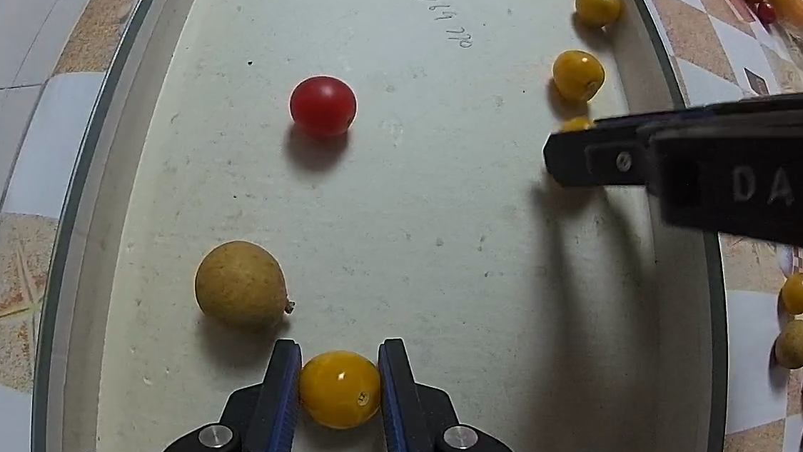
> If a loop walks image rows from top to bottom, which of the tan round fruit at (238, 285) or the red tomato at (322, 104) does it hit last?
a) the tan round fruit b) the red tomato
a
> Should a centred tool travel away from or towards the left side of the frame to grab the tan round fruit at (238, 285)?
a) away from b) towards
b
> Suppose someone pokes the tan round fruit at (238, 285) so it slides right in the picture; does it go away from the centre or toward the centre of the frame?
a) away from the centre b) toward the centre
b
> If this photo were flipped upside down, would the tan round fruit at (238, 285) appear above the red tomato at (322, 104)?
a) no b) yes
b
